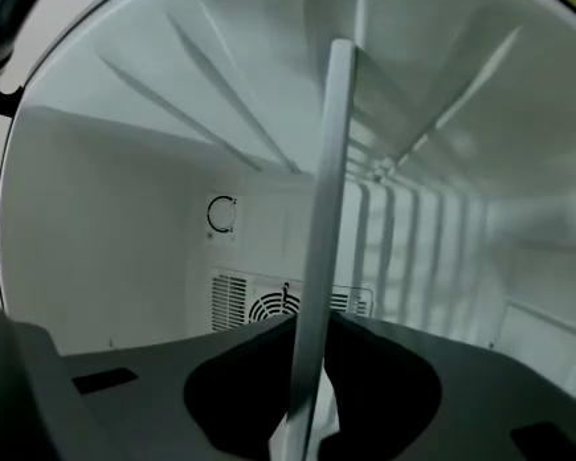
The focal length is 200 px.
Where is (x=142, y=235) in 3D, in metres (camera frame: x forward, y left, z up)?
(0.189, 0.150, -0.007)

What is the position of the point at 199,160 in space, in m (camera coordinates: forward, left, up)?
(0.180, 0.086, 0.064)

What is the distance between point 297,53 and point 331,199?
6.0 centimetres

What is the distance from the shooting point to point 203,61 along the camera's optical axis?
6.9 cm

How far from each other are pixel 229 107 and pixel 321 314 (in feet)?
0.380

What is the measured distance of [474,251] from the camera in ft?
0.559

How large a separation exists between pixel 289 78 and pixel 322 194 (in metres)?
0.059

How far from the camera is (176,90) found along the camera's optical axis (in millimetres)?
90

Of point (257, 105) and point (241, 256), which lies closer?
point (257, 105)

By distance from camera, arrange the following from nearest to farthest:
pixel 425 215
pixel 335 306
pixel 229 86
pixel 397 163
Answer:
1. pixel 229 86
2. pixel 397 163
3. pixel 425 215
4. pixel 335 306

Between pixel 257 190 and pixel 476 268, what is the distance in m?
0.279

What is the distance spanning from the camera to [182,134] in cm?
13.3

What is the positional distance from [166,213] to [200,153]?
0.316ft

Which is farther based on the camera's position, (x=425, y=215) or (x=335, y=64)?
(x=425, y=215)

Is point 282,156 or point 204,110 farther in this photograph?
point 282,156

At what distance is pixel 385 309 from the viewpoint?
8.50 inches

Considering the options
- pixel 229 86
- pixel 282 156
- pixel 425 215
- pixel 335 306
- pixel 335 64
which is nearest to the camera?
pixel 335 64

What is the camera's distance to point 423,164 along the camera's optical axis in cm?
12.4

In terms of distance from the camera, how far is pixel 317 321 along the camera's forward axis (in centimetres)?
6.9

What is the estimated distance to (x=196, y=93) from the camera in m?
0.093

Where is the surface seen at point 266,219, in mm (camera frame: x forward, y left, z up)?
(241, 26, 13)

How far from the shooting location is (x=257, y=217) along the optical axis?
244mm

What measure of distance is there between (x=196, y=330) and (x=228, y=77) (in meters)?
0.307
